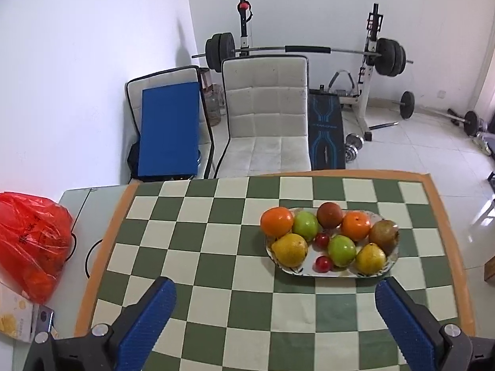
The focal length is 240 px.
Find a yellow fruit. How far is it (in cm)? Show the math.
Position in the image: (291, 248)
Edges: (277, 259), (305, 241)
Apparent span = √((305 - 277)² + (259 - 241)²) = 33 px
True span ≈ 6.1 cm
Depth = focal length × true span / apparent span = 240 × 6.1 / 33 = 44.4 cm
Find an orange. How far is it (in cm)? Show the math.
Position in the image: (276, 221)
Edges: (262, 230), (292, 213)
Apparent span = √((292 - 262)² + (230 - 213)²) = 34 px
True span ≈ 6.6 cm
Depth = focal length × true span / apparent span = 240 × 6.6 / 34 = 46.6 cm
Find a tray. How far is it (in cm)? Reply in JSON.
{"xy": [304, 270], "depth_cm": 45.6}
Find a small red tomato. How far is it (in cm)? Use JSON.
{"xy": [324, 264], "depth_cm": 44.3}
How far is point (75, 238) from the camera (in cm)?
52.9
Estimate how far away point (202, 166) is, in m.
1.121
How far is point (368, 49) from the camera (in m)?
1.528
